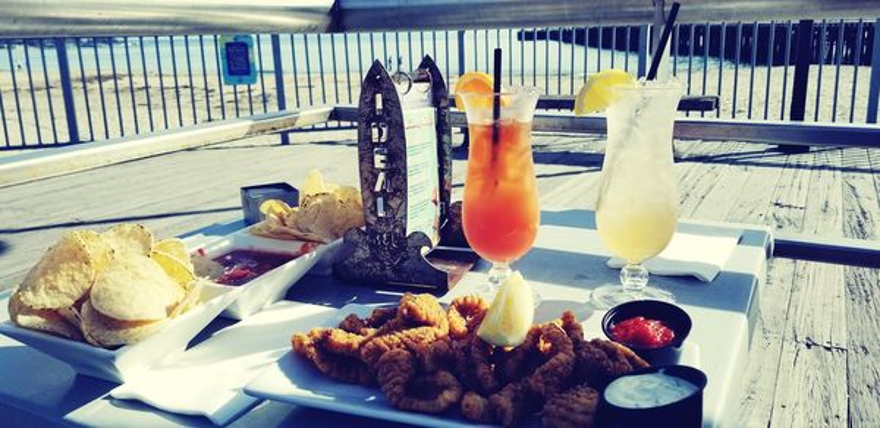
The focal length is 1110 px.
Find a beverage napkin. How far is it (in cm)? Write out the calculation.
Position in the image: (693, 252)
Endpoints: (610, 267), (738, 242)
Apparent size = √((738 - 610)² + (267 - 242)²) = 130 px
Real size ≈ 13.2 cm
Depth = focal length × real size / apparent size = 1110 × 13.2 / 130 = 112.7 cm
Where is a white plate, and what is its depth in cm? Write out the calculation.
Position in the image: (269, 279)
Endpoints: (194, 255), (338, 246)
Apparent size = √((338 - 194)² + (255 - 246)²) = 144 px
Real size ≈ 13.2 cm
Depth = focal length × real size / apparent size = 1110 × 13.2 / 144 = 101.8 cm
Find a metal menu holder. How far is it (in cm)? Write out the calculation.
Position in the image: (401, 179)
Endpoints: (395, 282), (427, 56)
Apparent size = √((427 - 395)² + (282 - 56)²) = 228 px
Real size ≈ 21.8 cm
Depth = focal length × real size / apparent size = 1110 × 21.8 / 228 = 106.1 cm
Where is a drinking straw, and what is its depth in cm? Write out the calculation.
Position in the image: (496, 96)
Endpoints: (495, 144), (497, 47)
Apparent size = √((497 - 495)² + (144 - 47)²) = 97 px
Real size ≈ 8.7 cm
Depth = focal length × real size / apparent size = 1110 × 8.7 / 97 = 99.6 cm
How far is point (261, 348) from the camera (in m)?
0.921
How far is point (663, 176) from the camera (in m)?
1.024
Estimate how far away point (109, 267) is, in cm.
86.3
